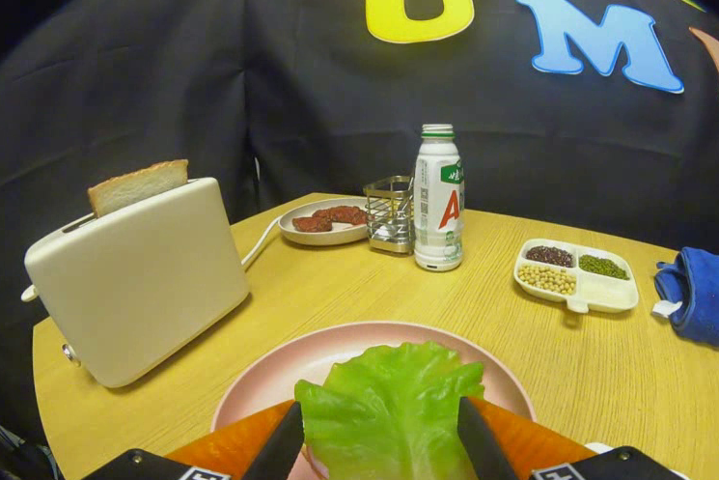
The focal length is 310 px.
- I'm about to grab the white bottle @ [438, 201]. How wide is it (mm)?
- 60 mm, roughly.
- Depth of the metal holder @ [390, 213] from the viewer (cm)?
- Depth: 42.1 cm.
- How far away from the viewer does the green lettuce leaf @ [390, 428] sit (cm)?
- The depth is 13.8 cm.
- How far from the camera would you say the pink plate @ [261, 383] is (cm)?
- 20.8 cm or so.
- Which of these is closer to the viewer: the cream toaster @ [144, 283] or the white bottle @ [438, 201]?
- Going with the cream toaster.
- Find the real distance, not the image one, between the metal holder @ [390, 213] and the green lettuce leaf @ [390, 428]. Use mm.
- Estimated: 337 mm.
